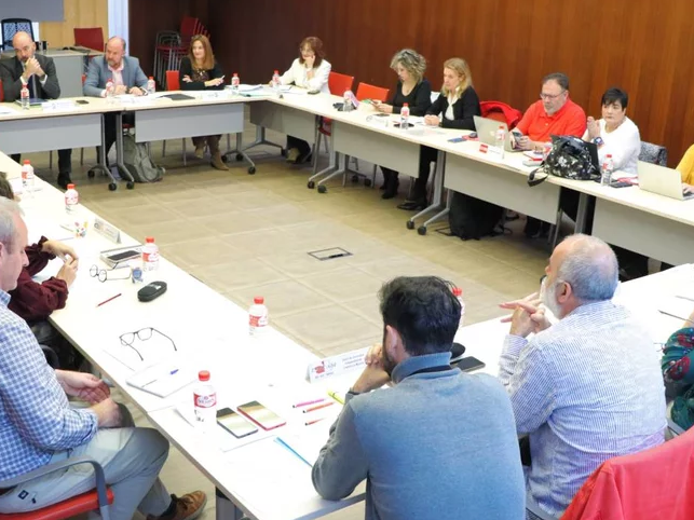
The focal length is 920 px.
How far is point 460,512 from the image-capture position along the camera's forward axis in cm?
211

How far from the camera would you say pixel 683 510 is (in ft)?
8.41

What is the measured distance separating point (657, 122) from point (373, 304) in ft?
11.9

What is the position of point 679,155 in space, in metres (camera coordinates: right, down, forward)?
(2.85, -0.89, 7.96)

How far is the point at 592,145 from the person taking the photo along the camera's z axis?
6.26 metres

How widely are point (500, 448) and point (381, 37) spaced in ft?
29.5

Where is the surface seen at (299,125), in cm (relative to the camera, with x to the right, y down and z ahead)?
(-46, -129, 886)

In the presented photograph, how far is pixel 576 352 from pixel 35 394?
5.15ft

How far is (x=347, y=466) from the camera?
2.24 m

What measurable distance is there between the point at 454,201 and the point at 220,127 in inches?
103

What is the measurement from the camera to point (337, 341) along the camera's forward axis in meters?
5.23

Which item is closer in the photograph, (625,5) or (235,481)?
(235,481)

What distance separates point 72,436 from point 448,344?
4.19 feet

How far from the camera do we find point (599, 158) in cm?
635

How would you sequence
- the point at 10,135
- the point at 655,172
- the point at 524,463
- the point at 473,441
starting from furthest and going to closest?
the point at 10,135 → the point at 655,172 → the point at 524,463 → the point at 473,441

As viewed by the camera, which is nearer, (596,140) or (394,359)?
(394,359)

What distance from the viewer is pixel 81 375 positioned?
3291 mm

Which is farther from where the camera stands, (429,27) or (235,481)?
(429,27)

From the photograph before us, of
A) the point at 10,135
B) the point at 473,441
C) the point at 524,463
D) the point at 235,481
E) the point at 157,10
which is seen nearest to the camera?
the point at 473,441

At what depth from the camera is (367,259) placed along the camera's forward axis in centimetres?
666

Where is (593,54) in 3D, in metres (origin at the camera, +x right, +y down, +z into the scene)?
(2.22, -1.86, 8.37)

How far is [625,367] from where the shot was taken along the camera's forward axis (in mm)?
2573

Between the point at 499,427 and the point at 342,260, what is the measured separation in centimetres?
447
